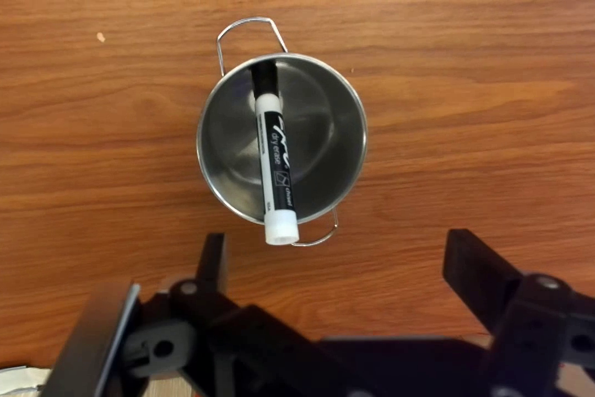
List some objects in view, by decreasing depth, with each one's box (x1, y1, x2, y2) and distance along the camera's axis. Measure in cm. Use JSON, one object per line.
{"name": "silver metal pot", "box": [197, 17, 367, 246], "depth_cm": 26.3}
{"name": "dry erase marker", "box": [251, 60, 299, 245], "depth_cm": 18.9}

